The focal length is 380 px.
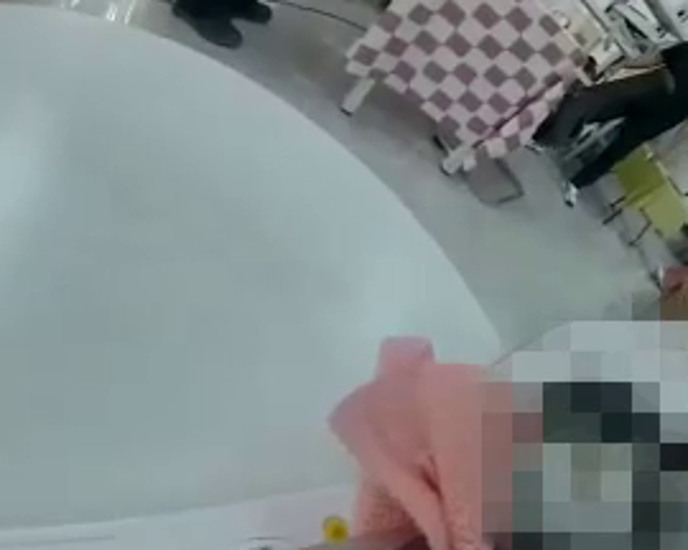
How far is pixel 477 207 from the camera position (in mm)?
1671

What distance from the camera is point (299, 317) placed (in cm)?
17.3

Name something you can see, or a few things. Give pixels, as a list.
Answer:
- pink cloth [421,446]

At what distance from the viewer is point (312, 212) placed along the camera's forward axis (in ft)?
0.68

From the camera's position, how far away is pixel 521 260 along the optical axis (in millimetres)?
1616

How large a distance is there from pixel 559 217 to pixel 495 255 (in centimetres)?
84.0

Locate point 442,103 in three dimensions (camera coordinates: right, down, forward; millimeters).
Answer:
(352, -688, 1456)

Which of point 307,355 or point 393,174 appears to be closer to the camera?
point 307,355

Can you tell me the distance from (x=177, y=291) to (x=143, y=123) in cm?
9.1

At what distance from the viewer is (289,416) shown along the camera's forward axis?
14.7 cm

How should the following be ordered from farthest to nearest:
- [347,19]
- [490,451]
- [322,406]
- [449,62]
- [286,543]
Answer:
1. [347,19]
2. [449,62]
3. [322,406]
4. [286,543]
5. [490,451]

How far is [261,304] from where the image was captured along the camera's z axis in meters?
0.17

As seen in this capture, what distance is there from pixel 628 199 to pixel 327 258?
12.040 feet

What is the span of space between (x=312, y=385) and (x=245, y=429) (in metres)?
0.03

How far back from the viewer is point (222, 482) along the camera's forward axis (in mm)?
125

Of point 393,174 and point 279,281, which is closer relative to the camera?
point 279,281

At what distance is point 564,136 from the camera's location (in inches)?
58.34

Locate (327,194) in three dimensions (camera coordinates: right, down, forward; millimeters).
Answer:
(-10, -44, 219)
